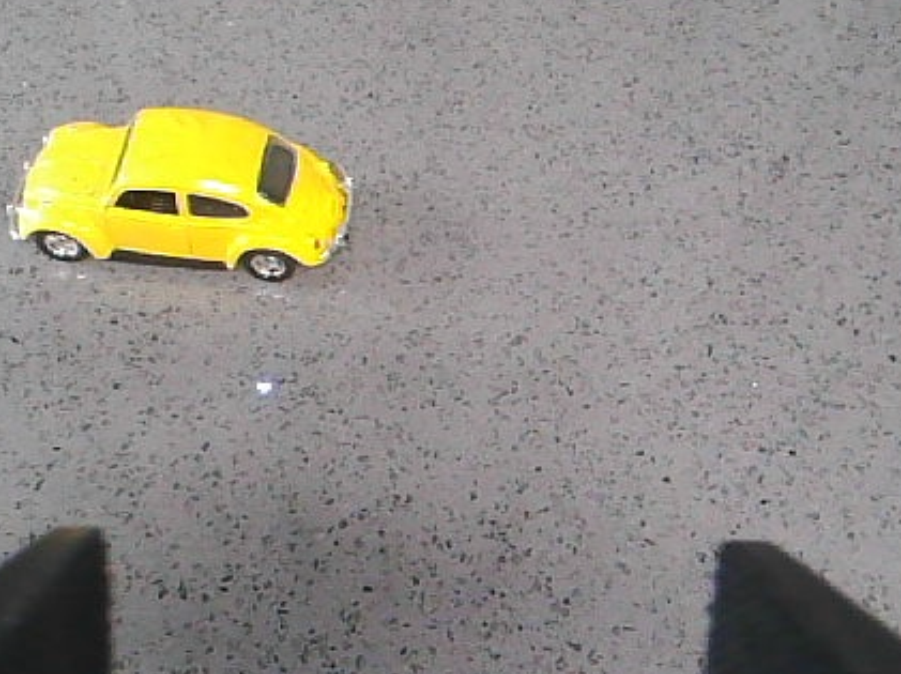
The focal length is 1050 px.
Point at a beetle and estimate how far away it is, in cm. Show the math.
Location: (180, 193)
Opposite edges: (23, 173), (349, 207)
Size in the image = sqrt((349 - 23)^2 + (207 - 173)^2) = 328 px
Actual size ≈ 10.6 cm
Depth = focal length * actual size / size in the image = 1050 * 10.6 / 328 = 33.9 cm
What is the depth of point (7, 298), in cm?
34.4
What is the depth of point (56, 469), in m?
0.31
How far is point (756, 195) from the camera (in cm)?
37.5
